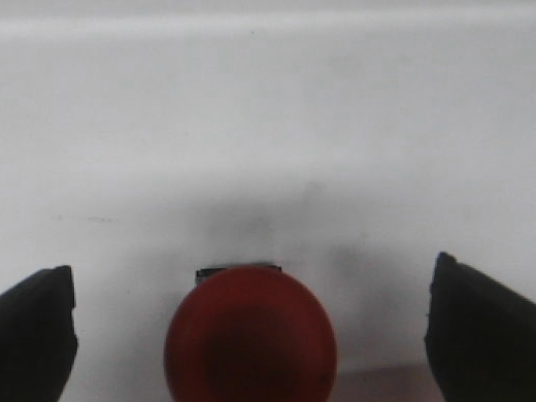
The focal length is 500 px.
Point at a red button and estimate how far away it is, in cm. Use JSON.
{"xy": [248, 357], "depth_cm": 11.3}
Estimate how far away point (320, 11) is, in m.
0.213
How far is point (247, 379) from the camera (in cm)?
11.2
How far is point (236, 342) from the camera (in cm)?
11.4
